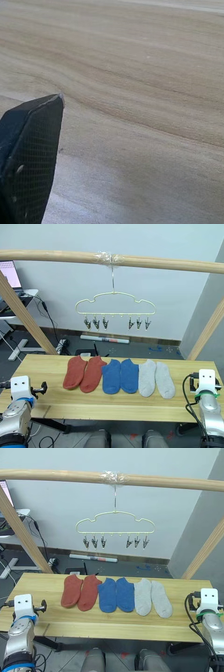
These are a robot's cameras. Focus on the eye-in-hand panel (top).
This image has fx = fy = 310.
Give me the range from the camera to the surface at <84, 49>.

Around 0.199 m.

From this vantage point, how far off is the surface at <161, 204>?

Around 0.141 m.

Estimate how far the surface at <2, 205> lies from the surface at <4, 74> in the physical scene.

Around 0.157 m.

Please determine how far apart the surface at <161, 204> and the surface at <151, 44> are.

Around 0.094 m.

